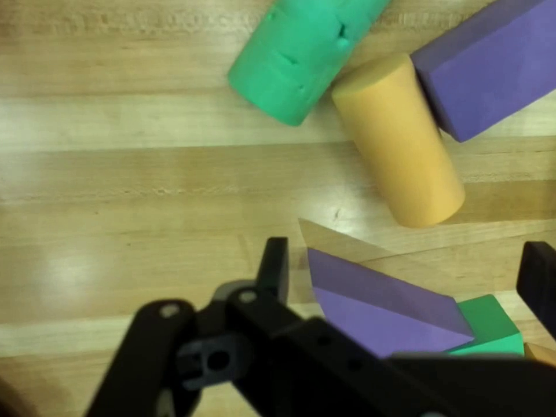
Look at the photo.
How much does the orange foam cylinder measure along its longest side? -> About 0.080 meters
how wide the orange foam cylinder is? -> About 0.035 meters
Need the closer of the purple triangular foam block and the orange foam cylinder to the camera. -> The orange foam cylinder
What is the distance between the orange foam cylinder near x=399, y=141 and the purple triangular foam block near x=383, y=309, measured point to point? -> About 0.095 meters
